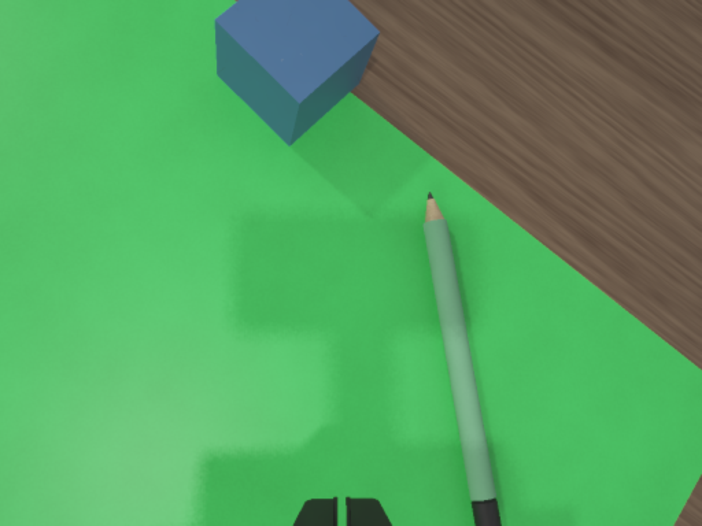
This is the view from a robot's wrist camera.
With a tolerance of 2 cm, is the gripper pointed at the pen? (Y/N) N
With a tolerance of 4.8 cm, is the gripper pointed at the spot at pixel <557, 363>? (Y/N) N
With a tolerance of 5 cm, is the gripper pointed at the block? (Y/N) N
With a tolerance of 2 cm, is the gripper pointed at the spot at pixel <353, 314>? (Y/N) Y
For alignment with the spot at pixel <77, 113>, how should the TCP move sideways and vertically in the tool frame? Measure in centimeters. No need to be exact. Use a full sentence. The lateral and vertical move bringing the gripper in line with the spot at pixel <77, 113> is 8 cm to the left and 7 cm up.
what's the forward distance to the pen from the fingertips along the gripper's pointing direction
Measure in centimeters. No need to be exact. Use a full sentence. Along the tool axis, the pen sits beyond the tool tip by 8 cm.
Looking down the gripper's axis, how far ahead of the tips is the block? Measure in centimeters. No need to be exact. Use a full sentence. The forward distance from the fingertips along the approach axis to the block is 8 cm.
